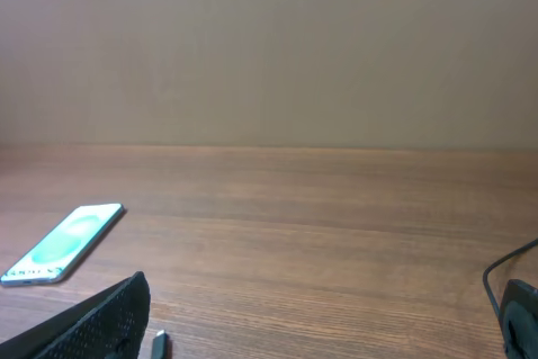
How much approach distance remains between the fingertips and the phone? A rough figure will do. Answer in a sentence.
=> The fingertips would draw even with the phone after a forward move of 0.24 m.
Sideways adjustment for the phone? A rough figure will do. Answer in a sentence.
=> The sideways correction needed to align the end effector with the phone is 0.31 m left.
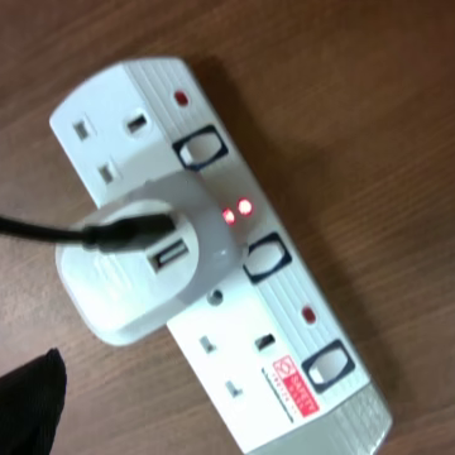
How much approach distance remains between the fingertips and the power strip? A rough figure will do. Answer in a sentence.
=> The fingertips would draw even with the power strip after a forward move of 0.07 m.
